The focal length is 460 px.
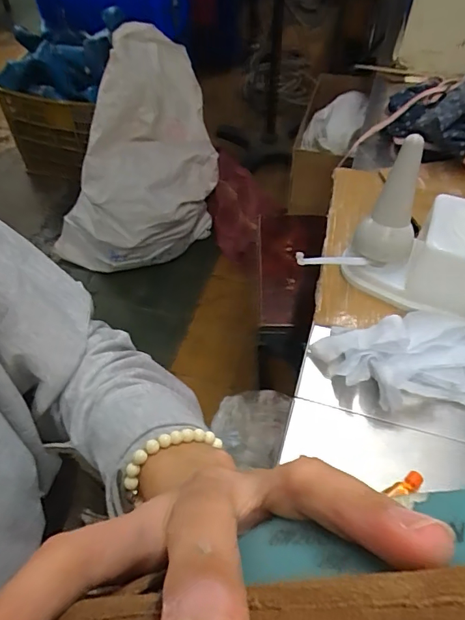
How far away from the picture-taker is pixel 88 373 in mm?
321

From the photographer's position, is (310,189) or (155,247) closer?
(310,189)

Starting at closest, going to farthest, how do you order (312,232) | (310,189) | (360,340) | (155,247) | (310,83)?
1. (360,340)
2. (312,232)
3. (310,189)
4. (155,247)
5. (310,83)

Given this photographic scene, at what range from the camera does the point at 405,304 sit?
545 mm

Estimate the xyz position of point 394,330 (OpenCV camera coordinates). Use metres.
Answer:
(0.168, 0.021, 0.477)

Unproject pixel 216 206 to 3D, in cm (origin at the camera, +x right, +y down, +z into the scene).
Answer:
(-6.0, -39.3, 173.6)

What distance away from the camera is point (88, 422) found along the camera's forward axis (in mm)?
302

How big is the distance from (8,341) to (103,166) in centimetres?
130.1

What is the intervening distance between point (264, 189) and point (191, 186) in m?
0.308

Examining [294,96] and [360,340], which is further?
[294,96]

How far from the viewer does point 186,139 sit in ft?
5.007

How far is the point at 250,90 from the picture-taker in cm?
233.1

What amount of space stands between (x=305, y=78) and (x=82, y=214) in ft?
4.688

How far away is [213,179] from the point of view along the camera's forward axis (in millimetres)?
1517

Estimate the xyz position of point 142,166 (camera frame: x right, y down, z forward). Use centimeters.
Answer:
(-30.0, -47.7, 152.5)

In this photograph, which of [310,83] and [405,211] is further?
[310,83]

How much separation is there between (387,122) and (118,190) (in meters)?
0.946

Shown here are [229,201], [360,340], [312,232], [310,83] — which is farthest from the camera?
[310,83]

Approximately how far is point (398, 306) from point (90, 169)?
48.11 inches

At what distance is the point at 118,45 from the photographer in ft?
4.054

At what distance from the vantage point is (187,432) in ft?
0.859

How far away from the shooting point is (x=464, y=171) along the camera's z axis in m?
0.698

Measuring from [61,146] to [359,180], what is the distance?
1.421 meters
